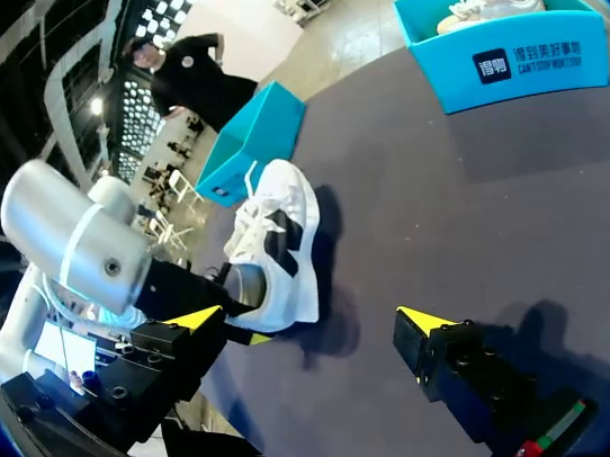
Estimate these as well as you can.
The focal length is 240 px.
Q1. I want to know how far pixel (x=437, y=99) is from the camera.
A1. Approx. 33.5 cm

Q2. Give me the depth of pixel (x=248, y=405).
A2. Approx. 38.8 cm

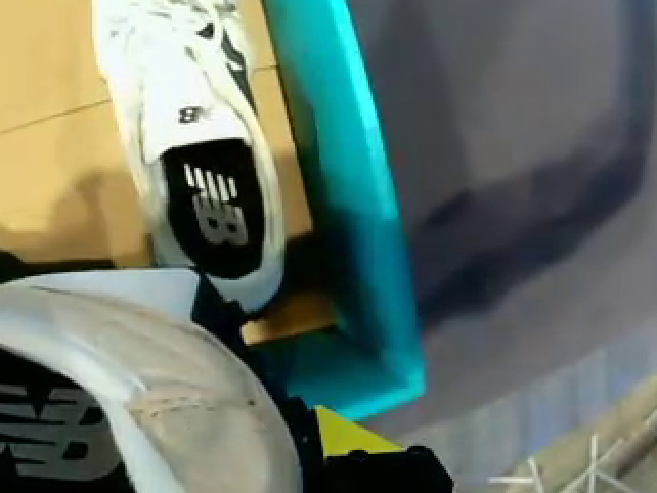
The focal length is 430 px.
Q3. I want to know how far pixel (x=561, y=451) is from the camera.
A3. Approx. 150.1 cm

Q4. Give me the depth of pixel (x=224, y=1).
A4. Approx. 24.3 cm

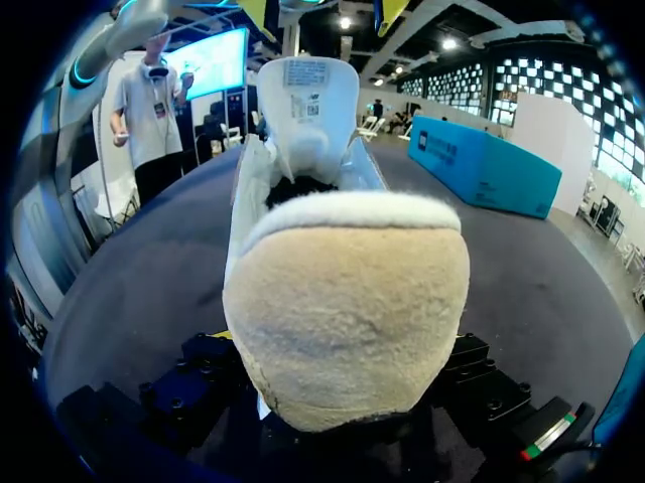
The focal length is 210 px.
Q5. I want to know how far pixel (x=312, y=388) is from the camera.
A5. Approx. 4.7 cm

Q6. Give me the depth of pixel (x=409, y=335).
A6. Approx. 4.7 cm

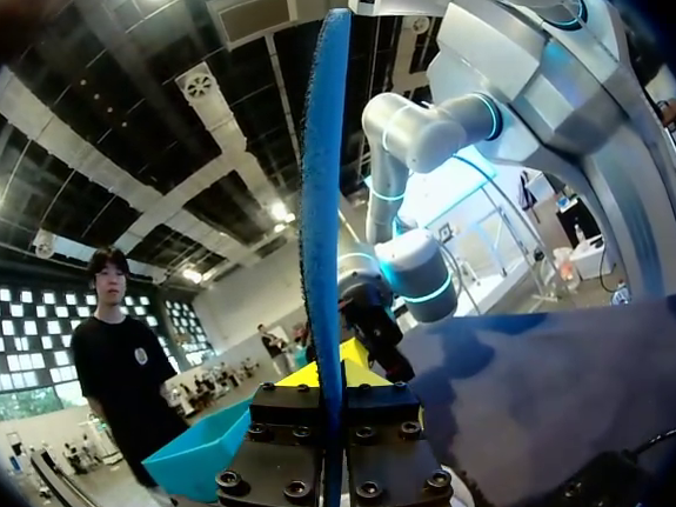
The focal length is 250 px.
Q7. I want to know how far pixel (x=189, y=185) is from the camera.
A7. Approx. 521.6 cm

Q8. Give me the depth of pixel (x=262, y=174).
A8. Approx. 637.7 cm

